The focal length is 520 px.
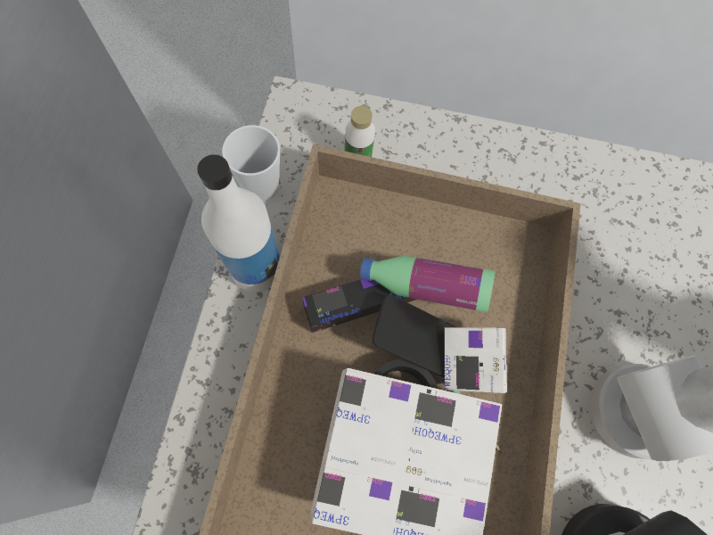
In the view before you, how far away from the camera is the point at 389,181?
804mm

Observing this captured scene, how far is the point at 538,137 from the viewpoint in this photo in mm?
880

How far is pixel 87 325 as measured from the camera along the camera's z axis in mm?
1078

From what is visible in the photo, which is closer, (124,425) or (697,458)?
(697,458)

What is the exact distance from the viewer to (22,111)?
766mm

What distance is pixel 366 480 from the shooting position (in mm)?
592

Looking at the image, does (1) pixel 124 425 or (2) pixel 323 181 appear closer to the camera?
(2) pixel 323 181

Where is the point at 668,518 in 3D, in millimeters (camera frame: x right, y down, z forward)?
(355, 285, 594)

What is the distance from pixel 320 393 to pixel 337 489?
6.41 inches

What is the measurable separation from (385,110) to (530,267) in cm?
35.4

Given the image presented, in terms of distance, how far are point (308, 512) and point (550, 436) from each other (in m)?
0.324

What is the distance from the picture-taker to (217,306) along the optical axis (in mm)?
765

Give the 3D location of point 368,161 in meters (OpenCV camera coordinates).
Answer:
(0.018, -0.155, 0.766)

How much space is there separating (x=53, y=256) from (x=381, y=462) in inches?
26.94

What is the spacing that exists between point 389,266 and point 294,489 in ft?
1.046

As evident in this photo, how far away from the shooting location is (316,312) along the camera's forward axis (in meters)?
0.720

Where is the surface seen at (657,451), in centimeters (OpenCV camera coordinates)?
(36.2, 22.2, 63.0)

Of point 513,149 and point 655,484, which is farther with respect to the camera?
point 513,149

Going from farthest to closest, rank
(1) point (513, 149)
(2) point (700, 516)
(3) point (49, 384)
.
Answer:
(3) point (49, 384)
(1) point (513, 149)
(2) point (700, 516)

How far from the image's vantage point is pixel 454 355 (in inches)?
27.24

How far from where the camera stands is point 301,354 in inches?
29.32

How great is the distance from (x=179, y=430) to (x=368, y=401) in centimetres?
27.8

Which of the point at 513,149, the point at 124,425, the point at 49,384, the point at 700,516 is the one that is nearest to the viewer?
the point at 700,516
